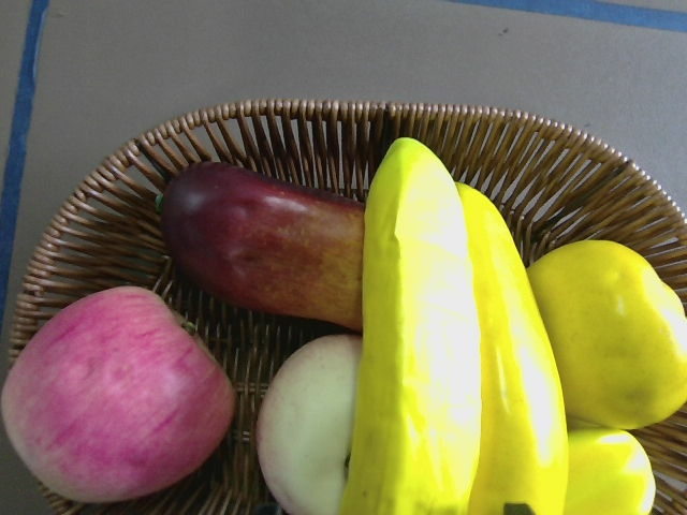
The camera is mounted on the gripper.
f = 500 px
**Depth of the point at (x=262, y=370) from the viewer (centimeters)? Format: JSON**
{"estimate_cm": 24.4}

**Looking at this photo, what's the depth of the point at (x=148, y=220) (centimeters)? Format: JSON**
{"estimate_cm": 23.6}

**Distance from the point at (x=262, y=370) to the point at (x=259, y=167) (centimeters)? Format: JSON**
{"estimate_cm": 9.9}

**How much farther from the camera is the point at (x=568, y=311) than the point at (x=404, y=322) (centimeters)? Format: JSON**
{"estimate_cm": 3.6}

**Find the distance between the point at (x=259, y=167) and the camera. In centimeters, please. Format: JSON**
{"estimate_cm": 23.8}

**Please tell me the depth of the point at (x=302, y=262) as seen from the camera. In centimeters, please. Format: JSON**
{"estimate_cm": 19.5}

